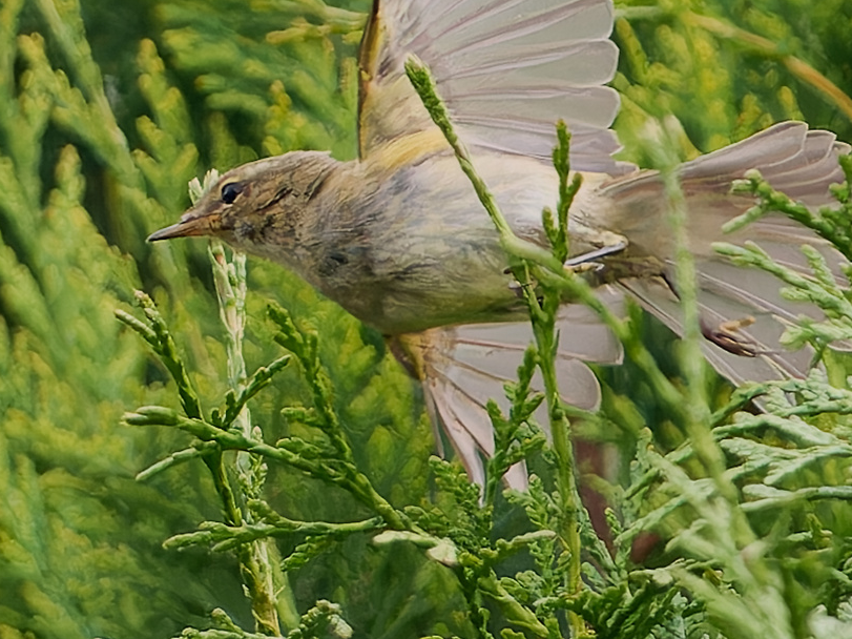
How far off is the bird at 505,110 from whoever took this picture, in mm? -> 433mm
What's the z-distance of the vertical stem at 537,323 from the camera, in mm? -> 329mm
